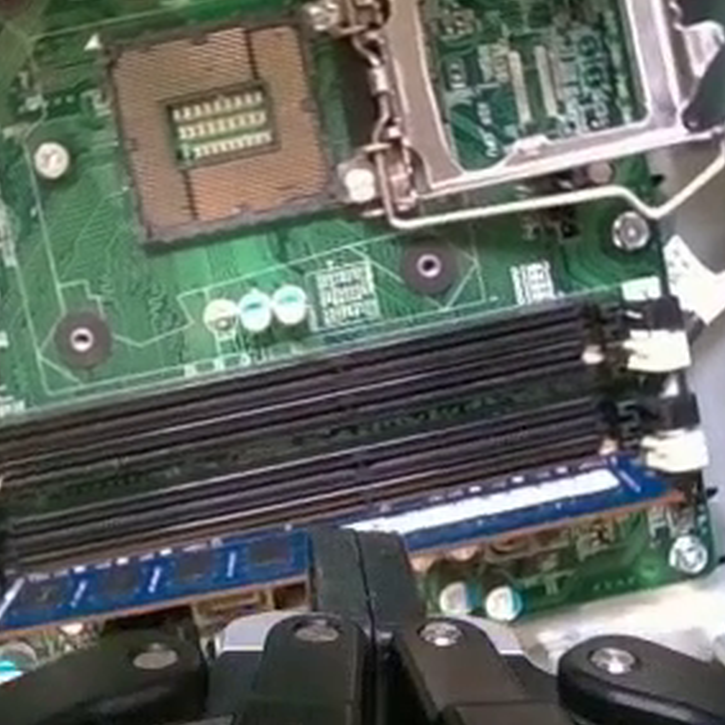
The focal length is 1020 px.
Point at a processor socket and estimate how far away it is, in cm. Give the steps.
Pixel: (219, 129)
Opposite edges: (200, 33), (239, 227)
Size in the image = √((239 - 200)² + (227 - 33)²) = 198 px
Real size ≈ 4.0 cm
Distance from the camera = focal length × real size / size in the image = 1020 × 4.0 / 198 = 20.6 cm
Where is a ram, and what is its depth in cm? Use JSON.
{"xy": [234, 564], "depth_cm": 19.8}
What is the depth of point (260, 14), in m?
0.21
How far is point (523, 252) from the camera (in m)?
0.21
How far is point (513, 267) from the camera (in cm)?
21.5
